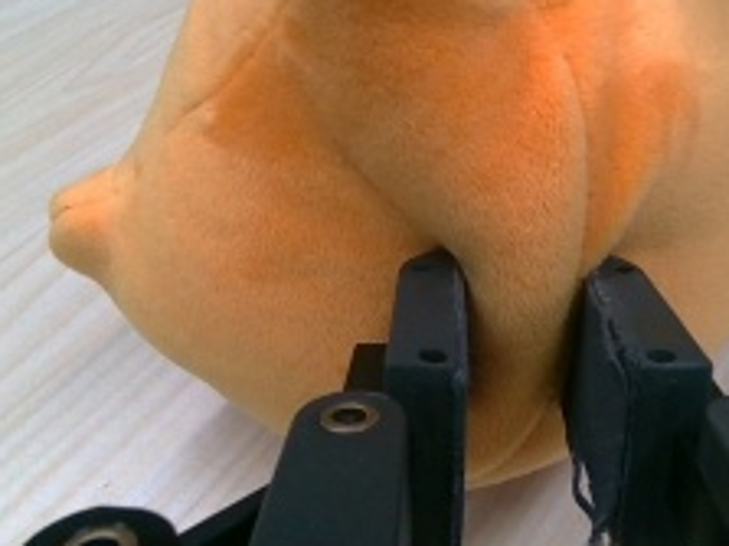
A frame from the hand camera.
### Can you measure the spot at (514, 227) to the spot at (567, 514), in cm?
9.4 cm

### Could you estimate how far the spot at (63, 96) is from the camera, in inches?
10.8 in

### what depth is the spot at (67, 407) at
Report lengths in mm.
189 mm

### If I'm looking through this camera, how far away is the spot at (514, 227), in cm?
8.9 cm

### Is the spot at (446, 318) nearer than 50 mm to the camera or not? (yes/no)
No

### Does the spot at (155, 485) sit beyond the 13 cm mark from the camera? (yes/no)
Yes

